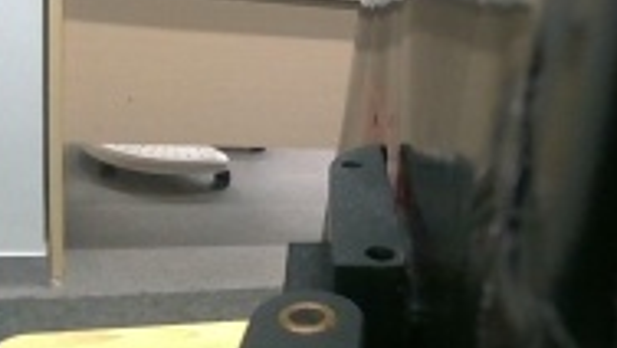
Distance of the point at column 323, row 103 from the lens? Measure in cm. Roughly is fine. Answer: The depth is 161 cm.
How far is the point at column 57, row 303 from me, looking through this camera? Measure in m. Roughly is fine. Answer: Roughly 1.55 m.
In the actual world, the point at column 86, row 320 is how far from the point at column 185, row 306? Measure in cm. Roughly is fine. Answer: About 20 cm apart.
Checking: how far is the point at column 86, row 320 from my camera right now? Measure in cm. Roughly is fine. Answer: The depth is 151 cm.
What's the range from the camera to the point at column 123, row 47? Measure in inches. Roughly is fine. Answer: 57 in from the camera.
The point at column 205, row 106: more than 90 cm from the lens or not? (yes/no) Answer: yes
